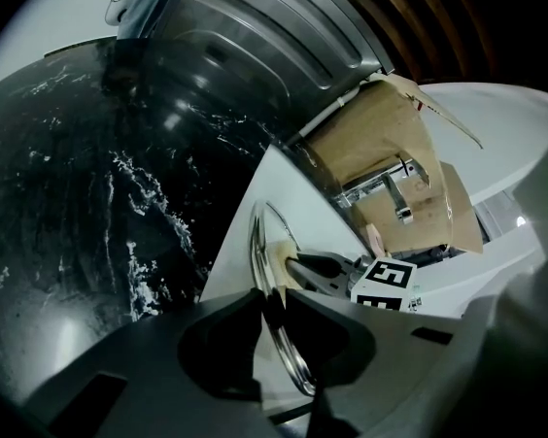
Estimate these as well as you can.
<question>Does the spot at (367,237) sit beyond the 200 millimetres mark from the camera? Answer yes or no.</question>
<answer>Yes.</answer>
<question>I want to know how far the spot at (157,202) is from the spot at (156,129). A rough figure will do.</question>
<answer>58 millimetres.</answer>
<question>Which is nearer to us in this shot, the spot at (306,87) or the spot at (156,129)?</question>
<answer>The spot at (156,129).</answer>
